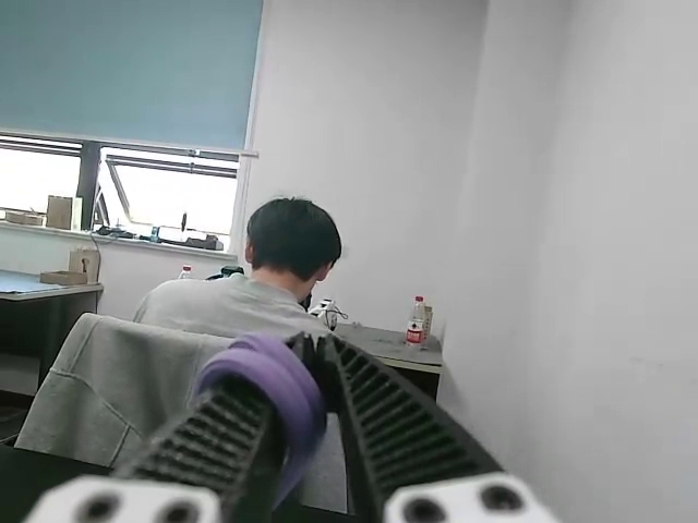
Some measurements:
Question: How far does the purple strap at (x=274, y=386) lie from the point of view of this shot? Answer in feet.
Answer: 0.4 ft.

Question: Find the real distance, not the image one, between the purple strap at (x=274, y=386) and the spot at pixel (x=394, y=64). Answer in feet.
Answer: ~7.3 ft

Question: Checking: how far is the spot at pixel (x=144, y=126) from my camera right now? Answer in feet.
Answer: 7.7 ft or so.

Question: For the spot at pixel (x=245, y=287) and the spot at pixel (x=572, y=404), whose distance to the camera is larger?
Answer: I'd go with the spot at pixel (x=572, y=404).

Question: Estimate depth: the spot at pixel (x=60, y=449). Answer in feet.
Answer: 2.6 ft from the camera.

